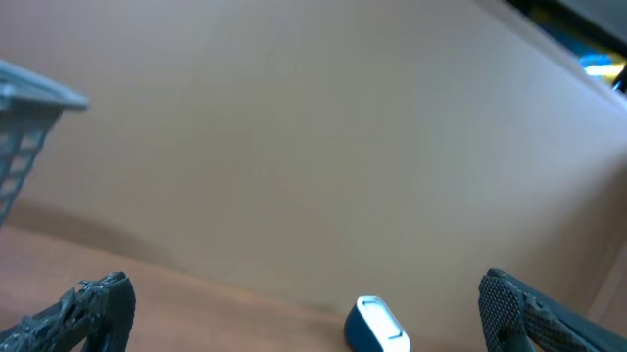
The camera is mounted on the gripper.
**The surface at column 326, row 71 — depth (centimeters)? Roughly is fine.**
Estimated at 60 centimeters.

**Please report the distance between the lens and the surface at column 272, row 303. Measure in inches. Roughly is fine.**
26 inches.

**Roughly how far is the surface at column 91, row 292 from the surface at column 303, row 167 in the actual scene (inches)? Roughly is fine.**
22 inches or so.

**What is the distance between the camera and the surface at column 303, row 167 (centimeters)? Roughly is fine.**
63 centimeters.

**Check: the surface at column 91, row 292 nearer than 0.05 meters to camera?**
Nope

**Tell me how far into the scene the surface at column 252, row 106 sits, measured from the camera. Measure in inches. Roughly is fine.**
The depth is 23 inches.

